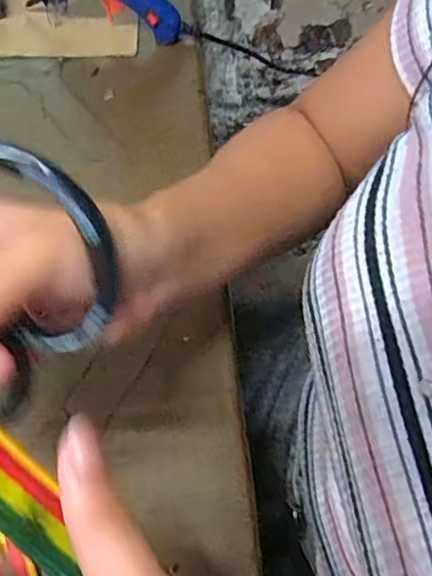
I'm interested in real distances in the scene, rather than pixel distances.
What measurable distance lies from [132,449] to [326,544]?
0.12 m

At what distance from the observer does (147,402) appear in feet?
1.11

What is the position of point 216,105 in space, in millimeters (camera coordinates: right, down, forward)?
(-2, -207, 660)

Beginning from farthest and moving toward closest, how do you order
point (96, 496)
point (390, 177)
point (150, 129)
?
point (150, 129)
point (390, 177)
point (96, 496)

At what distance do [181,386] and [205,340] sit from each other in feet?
0.10

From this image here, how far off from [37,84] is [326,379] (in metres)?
0.35

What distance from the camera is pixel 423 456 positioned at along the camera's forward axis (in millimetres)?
218

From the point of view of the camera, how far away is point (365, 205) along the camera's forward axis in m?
0.27

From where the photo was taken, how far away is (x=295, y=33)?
565 mm

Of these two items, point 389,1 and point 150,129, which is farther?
point 389,1

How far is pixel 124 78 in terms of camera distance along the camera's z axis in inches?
19.01

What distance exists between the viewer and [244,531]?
0.31 meters

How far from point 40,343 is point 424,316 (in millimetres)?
139

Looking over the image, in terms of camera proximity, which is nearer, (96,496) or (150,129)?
(96,496)

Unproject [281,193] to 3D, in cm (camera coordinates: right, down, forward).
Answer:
(3.3, -5.1, 31.7)

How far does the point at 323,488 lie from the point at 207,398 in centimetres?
7.9

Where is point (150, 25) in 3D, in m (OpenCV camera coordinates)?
(-0.057, -0.227, 0.491)

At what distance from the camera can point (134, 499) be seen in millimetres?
306

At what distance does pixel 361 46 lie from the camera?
0.35m

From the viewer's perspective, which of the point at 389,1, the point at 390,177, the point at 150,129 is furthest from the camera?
the point at 389,1

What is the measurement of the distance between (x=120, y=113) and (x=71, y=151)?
0.177 ft

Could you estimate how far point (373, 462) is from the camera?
0.23 meters
